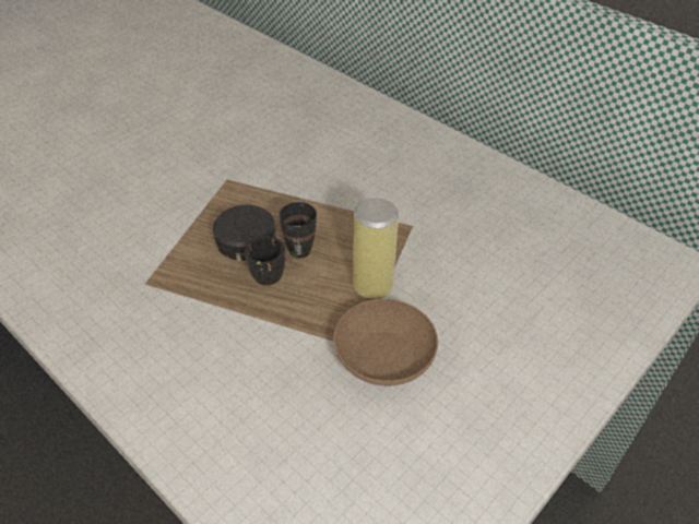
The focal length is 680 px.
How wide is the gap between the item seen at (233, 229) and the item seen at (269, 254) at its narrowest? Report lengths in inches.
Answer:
0.3
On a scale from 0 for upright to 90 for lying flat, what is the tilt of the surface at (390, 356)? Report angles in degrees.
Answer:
90
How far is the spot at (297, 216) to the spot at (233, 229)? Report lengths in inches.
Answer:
3.5
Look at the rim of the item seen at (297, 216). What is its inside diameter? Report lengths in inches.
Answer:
1.9
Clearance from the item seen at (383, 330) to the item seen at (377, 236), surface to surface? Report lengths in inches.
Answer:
1.1
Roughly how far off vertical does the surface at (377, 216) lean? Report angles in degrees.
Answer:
90
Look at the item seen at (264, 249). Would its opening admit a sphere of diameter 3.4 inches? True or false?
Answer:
False
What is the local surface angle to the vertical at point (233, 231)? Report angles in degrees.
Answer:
90
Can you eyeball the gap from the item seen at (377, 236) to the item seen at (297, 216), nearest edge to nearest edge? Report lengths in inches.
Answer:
2.7
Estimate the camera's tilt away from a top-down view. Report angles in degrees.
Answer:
44
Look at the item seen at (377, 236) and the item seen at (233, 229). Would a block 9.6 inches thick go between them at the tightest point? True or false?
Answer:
False
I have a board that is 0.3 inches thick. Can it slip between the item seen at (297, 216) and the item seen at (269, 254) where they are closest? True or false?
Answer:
True
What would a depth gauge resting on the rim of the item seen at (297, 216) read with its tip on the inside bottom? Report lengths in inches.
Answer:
2.5
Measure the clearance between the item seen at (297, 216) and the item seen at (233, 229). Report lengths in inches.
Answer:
0.6
